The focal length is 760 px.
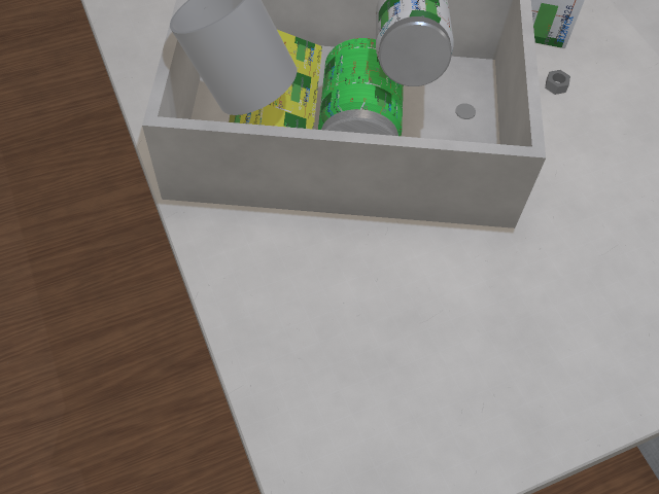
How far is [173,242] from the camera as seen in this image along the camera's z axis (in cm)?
78.5

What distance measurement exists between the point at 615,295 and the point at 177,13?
20.55 inches

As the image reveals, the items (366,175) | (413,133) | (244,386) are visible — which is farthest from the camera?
(413,133)

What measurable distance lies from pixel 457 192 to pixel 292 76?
20.4cm

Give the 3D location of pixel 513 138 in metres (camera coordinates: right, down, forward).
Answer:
(0.194, -0.115, 0.798)

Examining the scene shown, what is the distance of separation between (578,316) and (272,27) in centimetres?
41.6

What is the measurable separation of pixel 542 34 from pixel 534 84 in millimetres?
224

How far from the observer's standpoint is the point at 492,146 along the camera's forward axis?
712 mm

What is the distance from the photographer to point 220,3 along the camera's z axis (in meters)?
0.768

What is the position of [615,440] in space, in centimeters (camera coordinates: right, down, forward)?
(26.0, 17.7, 68.9)

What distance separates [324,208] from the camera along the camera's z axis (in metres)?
0.805

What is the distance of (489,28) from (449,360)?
41.3 cm

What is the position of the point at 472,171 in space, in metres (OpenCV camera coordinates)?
(0.138, -0.073, 0.732)

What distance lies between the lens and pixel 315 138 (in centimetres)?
71.0

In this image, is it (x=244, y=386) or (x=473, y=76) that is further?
(x=473, y=76)

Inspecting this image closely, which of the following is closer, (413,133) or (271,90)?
(271,90)

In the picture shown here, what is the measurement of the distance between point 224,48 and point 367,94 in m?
0.157

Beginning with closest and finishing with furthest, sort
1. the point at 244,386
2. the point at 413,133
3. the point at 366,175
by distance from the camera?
the point at 244,386
the point at 366,175
the point at 413,133

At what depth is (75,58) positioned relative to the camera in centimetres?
220.8

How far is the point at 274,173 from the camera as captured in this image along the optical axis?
2.491ft

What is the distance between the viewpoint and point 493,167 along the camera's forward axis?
0.724 m

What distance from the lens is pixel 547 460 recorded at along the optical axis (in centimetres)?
67.8
